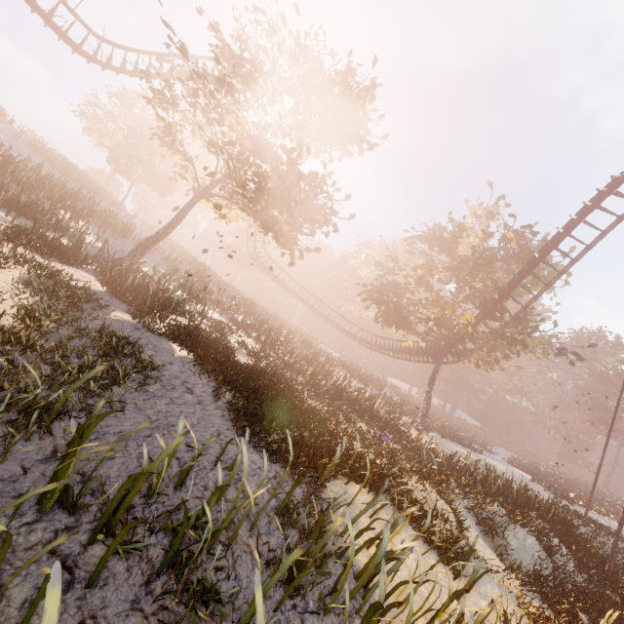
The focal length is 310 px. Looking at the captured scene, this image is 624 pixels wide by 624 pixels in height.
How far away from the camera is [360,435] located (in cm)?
1431

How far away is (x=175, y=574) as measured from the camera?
9.69ft

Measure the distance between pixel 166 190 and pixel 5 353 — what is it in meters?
43.3

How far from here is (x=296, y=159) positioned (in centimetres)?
1316

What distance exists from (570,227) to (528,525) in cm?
1519

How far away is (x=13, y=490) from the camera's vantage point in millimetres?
2857

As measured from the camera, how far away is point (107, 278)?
11883 millimetres

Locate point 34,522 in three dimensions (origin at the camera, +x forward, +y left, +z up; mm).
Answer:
(2701, 2402, -1819)

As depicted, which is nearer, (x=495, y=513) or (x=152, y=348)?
(x=152, y=348)

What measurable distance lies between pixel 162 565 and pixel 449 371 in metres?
70.2

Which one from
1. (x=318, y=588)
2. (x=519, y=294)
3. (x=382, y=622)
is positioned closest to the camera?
(x=318, y=588)

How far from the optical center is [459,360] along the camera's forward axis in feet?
82.9

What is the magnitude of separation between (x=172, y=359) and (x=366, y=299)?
67.1 feet

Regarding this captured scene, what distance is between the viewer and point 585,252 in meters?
17.2

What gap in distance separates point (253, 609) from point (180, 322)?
451 inches

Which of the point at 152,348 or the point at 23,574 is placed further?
the point at 152,348

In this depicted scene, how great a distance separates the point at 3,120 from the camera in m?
34.0

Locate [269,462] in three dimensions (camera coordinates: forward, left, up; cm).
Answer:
(623, 85, -301)

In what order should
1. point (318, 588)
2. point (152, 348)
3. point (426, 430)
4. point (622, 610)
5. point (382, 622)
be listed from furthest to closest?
1. point (426, 430)
2. point (622, 610)
3. point (152, 348)
4. point (382, 622)
5. point (318, 588)

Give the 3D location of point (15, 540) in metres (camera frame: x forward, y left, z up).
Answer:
(2.49, 2.37, -1.82)

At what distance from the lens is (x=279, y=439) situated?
7.18 meters

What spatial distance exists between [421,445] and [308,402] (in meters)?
10.4

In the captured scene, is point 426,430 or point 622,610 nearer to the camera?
point 622,610
